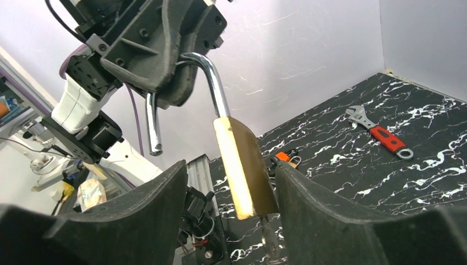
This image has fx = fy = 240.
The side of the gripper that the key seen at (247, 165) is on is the right.
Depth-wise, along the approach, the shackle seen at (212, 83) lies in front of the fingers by 28 mm.
